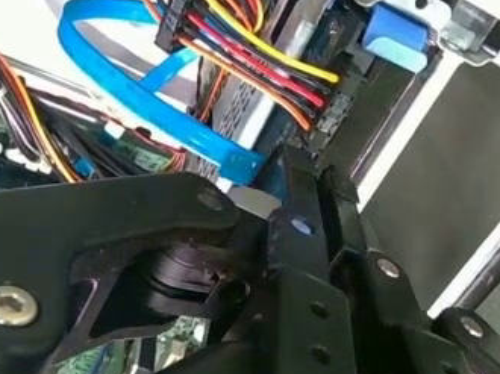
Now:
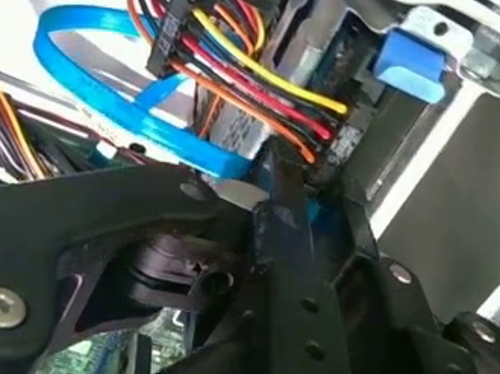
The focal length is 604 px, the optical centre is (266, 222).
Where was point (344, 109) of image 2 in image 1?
[336, 79]
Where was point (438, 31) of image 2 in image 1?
[419, 4]
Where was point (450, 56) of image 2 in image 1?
[431, 29]
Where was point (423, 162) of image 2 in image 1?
[409, 129]
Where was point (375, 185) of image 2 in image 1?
[364, 154]
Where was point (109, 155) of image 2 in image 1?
[117, 135]
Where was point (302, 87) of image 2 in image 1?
[298, 59]
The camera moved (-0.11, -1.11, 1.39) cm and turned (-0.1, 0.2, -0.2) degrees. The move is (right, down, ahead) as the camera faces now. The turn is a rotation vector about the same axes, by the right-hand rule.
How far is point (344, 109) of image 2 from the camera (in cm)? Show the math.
Match in image 1: (336, 79)
Lens distortion: small
Without the rotation = (336, 79) rotated by (0.1, -0.2, 0.2) degrees = (334, 78)
Shift in y = 78 - 109 = -31 px
Pixels from centre = 78 - 222 = -144 px
Depth = (focal length * move down - pixels from centre * move ahead) / shift = (604 * (-1.11) - (-144) * 1.39) / (-31) = (-670.44 - (-200.16)) / (-31) = -470.28 / (-31) = 15.2 cm
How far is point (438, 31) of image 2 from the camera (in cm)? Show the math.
Match in image 1: (419, 4)
Lens distortion: small
Without the rotation = (419, 4) rotated by (0.1, -0.2, 0.2) degrees = (418, 4)
Shift in y = 4 - 31 = -27 px
Pixels from centre = 4 - 222 = -218 px
Depth = (focal length * move down - pixels from centre * move ahead) / shift = (604 * (-1.11) - (-218) * 1.39) / (-27) = (-670.44 - (-303.02)) / (-27) = -367.42 / (-27) = 13.6 cm
